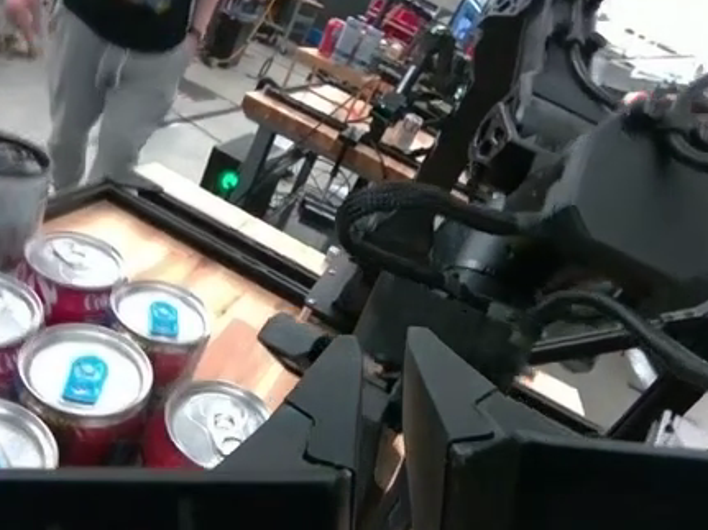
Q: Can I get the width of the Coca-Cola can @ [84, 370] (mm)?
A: Around 50mm across.
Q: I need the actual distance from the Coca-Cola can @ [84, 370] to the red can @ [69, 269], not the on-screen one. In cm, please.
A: Best guess: 8.9cm.
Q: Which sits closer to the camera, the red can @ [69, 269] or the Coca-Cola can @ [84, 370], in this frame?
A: It's the Coca-Cola can.
